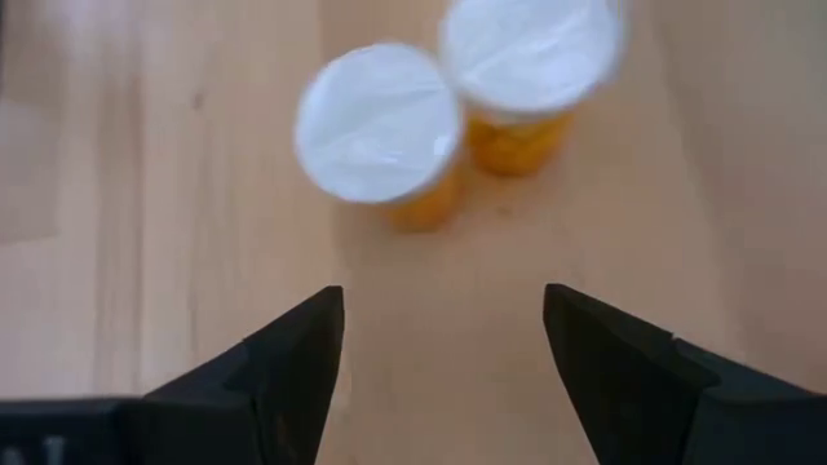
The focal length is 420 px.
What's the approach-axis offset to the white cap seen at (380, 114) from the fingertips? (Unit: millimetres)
Roughly 14 millimetres.

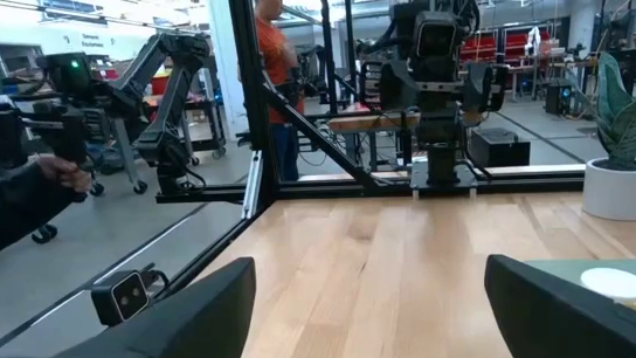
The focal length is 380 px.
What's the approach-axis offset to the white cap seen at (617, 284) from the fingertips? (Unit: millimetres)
Roughly 160 millimetres.

